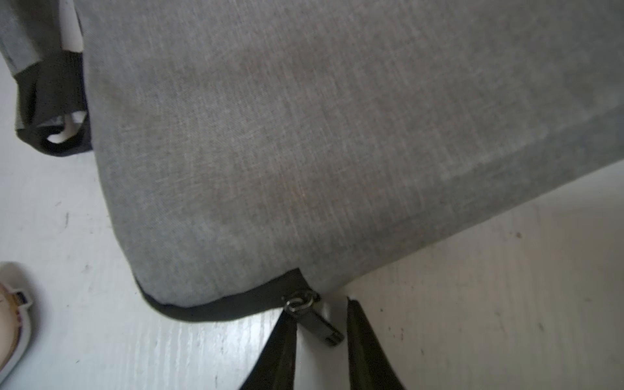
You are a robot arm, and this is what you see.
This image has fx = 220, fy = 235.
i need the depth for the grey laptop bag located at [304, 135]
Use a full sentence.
The grey laptop bag located at [304, 135] lies at roughly 8.5 cm from the camera.

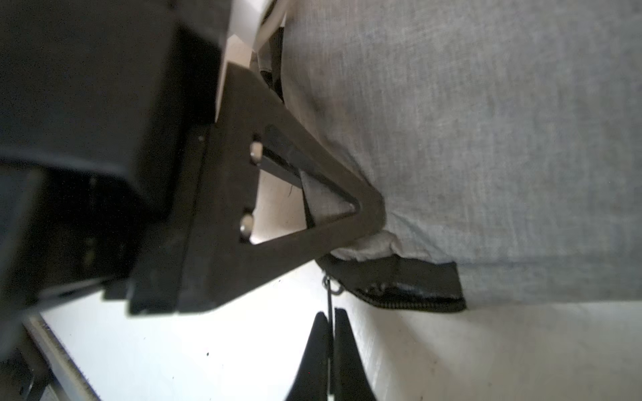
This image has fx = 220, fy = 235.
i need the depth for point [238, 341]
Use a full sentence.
Point [238, 341] lies at roughly 14.7 cm from the camera.

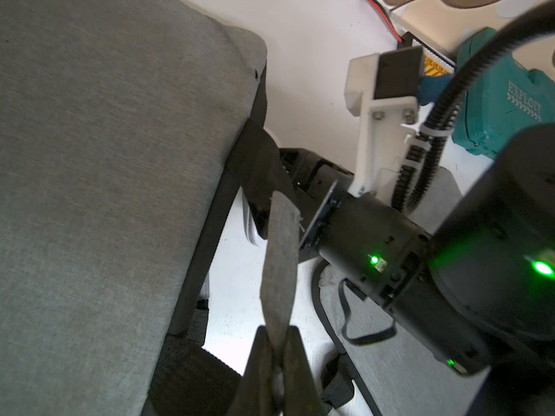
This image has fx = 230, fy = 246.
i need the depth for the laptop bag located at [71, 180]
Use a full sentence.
The laptop bag located at [71, 180] lies at roughly 17.9 cm from the camera.

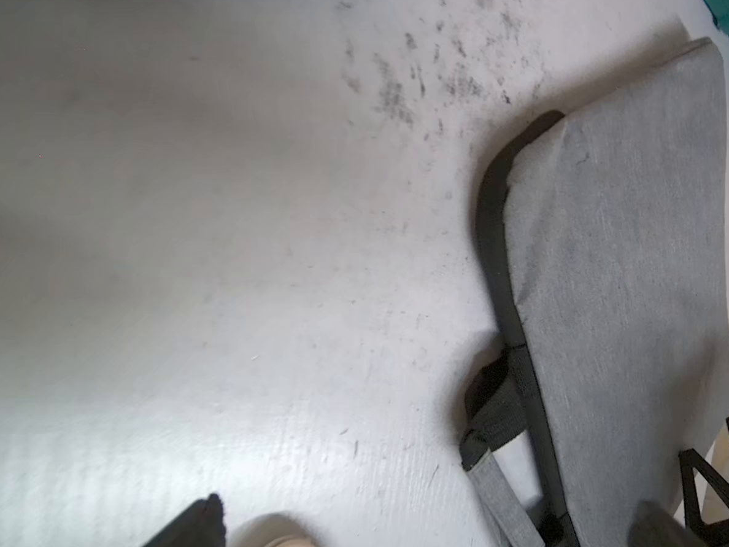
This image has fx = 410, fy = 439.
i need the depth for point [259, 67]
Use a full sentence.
Point [259, 67] lies at roughly 16.7 cm from the camera.

